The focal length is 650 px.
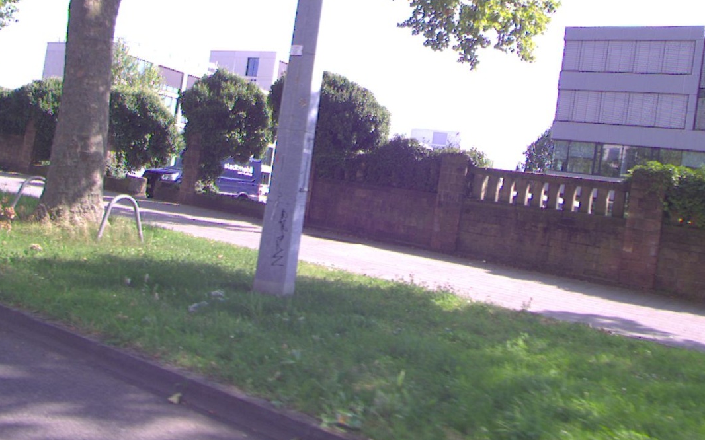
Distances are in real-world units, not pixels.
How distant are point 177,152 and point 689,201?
744 inches

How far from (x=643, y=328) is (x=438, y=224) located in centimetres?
775

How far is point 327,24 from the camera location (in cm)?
785

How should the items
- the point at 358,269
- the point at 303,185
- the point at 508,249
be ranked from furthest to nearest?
the point at 508,249 > the point at 358,269 > the point at 303,185

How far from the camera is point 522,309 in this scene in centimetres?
933

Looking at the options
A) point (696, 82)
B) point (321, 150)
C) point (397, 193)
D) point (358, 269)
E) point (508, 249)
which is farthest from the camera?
point (696, 82)

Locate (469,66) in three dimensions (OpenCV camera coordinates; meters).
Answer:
(3.19, -4.00, 17.31)

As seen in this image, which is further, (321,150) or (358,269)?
(321,150)

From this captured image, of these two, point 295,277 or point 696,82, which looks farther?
point 696,82

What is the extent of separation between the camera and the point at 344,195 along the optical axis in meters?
18.3

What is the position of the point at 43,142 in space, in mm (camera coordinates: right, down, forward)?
(-12339, -3027, 26835)

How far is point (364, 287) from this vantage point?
9011mm

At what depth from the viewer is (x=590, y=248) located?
14.5m

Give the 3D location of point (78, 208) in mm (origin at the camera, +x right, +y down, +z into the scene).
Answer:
(-4104, -184, 10084)

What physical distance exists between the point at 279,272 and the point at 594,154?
4464 cm

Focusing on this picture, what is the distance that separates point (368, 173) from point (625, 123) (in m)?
34.8

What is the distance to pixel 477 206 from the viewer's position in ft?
52.8

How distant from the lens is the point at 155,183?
22.4m

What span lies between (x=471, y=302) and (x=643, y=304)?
14.5 feet

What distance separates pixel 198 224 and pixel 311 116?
26.7ft

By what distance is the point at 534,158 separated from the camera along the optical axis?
66110mm

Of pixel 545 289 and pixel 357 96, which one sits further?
pixel 357 96

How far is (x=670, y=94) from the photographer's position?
4475 centimetres
